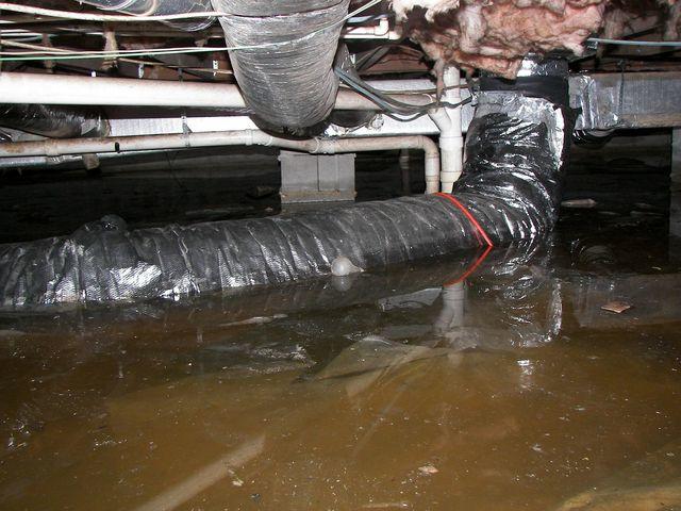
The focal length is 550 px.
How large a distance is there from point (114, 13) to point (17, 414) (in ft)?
5.05

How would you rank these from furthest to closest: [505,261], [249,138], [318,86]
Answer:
[249,138], [505,261], [318,86]

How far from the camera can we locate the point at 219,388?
1715 millimetres

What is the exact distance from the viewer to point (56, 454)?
4.58 ft

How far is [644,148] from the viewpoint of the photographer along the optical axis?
8836mm

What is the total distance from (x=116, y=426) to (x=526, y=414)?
1.12 m

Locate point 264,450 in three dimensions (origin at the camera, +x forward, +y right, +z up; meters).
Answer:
(1.37, -0.19, -0.49)

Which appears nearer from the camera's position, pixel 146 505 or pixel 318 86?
pixel 146 505

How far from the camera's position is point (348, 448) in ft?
4.48

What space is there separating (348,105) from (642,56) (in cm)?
270

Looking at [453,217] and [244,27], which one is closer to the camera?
[244,27]

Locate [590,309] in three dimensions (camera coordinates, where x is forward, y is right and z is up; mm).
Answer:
(2262, 1024, -220)

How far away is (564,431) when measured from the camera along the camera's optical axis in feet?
4.62

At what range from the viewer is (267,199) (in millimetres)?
5848

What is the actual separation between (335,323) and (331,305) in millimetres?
234

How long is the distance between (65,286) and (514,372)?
1.98 meters

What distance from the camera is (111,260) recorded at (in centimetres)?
258

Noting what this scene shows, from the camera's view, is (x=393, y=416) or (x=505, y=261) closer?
(x=393, y=416)

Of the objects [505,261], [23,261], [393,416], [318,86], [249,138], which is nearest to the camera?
[393,416]

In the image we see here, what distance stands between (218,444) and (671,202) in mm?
4628

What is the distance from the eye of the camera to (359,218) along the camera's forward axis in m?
3.06

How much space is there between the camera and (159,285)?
2.61 m

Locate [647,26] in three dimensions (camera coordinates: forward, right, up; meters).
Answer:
(3.57, 1.99, 1.48)
